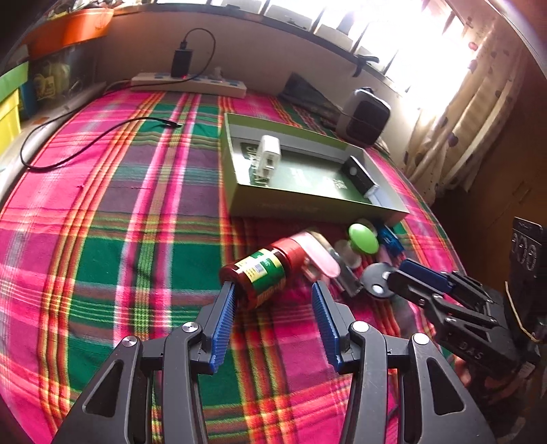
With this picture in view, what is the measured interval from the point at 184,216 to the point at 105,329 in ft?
0.356

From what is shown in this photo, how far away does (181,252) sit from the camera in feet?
0.470

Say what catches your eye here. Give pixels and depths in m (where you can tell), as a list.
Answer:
- loose cable [87,146]
- red bottle [263,273]: 0.122 m
- power strip [191,84]: 0.332 m

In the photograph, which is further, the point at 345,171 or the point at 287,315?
the point at 345,171

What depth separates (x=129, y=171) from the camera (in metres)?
0.168

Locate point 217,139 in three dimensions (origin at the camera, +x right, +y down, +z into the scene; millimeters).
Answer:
(-73, -120, 249)

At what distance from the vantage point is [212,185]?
0.196m

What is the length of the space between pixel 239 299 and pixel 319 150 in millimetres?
270

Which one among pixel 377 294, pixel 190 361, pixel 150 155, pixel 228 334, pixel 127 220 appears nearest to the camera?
pixel 190 361

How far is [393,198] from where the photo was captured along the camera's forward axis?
27.6 cm

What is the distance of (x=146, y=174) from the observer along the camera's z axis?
175 millimetres

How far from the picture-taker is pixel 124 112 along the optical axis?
229 millimetres

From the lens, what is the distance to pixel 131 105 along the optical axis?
0.810 feet

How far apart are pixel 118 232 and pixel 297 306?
0.150 metres

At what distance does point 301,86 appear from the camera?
46.9 centimetres

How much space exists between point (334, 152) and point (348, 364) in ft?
1.053

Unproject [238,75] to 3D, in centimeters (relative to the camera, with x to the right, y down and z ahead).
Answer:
(-9.0, -40.6, 43.2)

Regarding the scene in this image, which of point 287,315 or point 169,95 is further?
point 169,95
